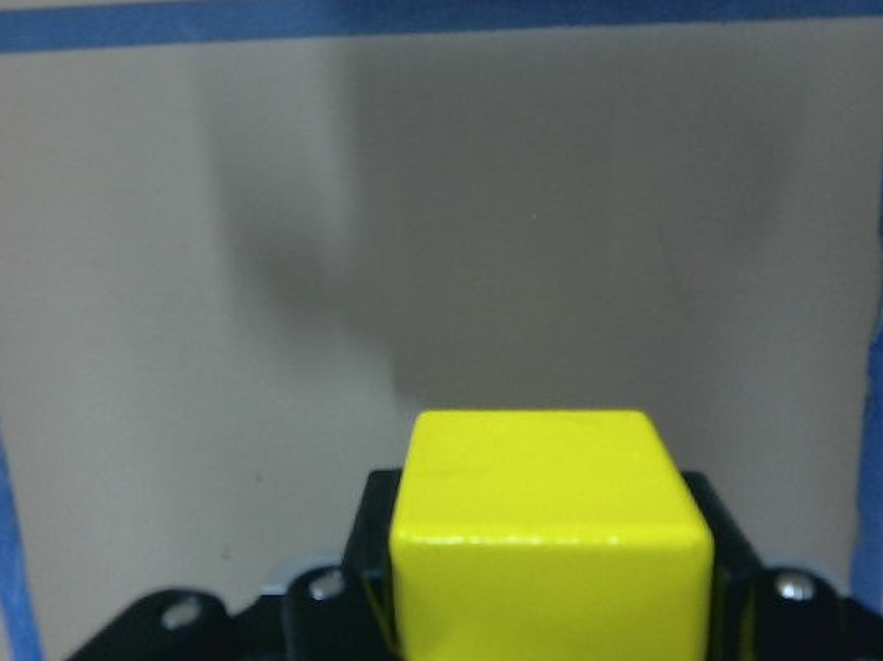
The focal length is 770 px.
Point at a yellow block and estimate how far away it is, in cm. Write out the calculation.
Pixel: (549, 536)
Opposite edges: (391, 536), (710, 536)
Size in the image = 710 − 391 = 319 px
Physical size ≈ 4.9 cm
Distance from the camera = focal length × physical size / size in the image = 770 × 4.9 / 319 = 11.8 cm
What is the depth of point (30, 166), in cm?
18.5
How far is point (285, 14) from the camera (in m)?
0.18
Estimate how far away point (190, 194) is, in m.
0.19
